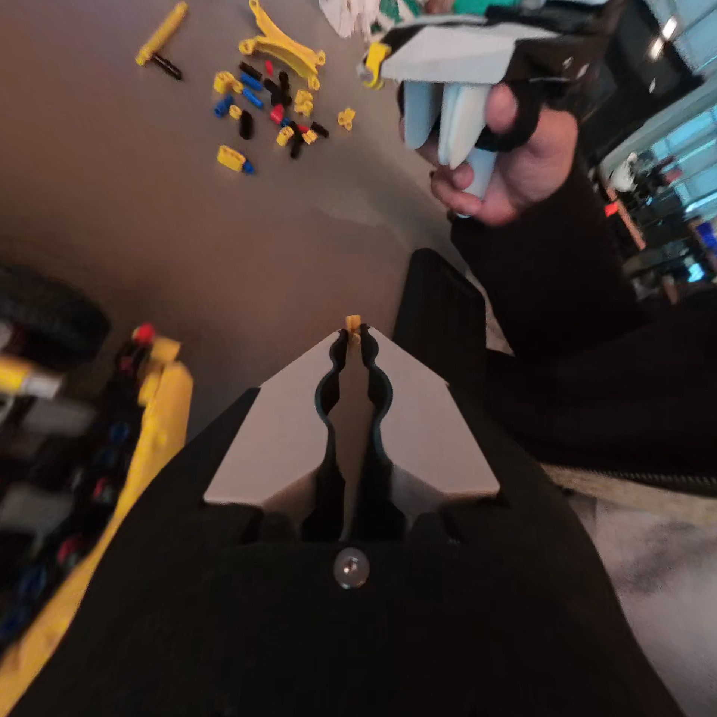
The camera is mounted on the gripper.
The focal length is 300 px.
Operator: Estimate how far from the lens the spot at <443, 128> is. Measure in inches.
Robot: 6.6 in
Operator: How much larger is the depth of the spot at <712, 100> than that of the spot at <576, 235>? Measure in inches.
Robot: 154.4 in
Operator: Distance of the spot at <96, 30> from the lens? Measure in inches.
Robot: 6.8 in
